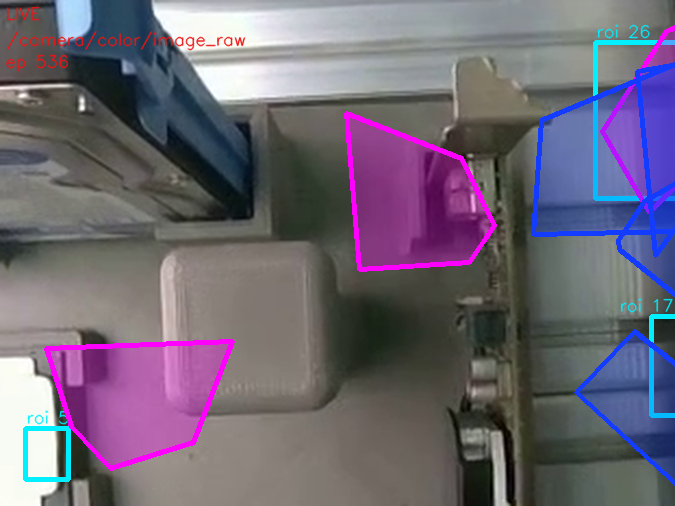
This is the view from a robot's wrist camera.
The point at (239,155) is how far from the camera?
Approximately 0.248m.
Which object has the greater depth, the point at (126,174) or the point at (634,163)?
The point at (634,163).
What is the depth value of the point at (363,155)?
Approximately 0.291m.
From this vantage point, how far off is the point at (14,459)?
Approximately 0.272m.
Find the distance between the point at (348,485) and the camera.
Approximately 0.279m.
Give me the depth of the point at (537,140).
Approximately 0.291m.
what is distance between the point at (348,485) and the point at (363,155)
Approximately 0.110m.
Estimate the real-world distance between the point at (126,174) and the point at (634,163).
Approximately 0.172m.
